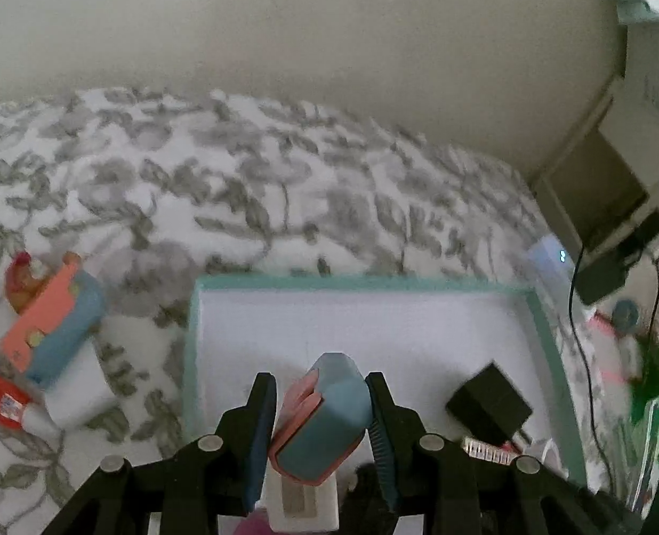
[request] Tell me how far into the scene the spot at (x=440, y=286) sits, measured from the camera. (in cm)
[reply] About 23.8 centimetres.
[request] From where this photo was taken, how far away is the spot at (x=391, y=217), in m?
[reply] About 0.300 metres.
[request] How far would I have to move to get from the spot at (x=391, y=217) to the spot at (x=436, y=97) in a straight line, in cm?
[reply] About 26.9 centimetres.
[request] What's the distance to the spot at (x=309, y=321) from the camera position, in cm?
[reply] About 21.5 centimetres.
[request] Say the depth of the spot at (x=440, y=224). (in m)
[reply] About 0.318 metres.
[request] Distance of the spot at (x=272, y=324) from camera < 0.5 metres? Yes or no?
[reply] Yes.
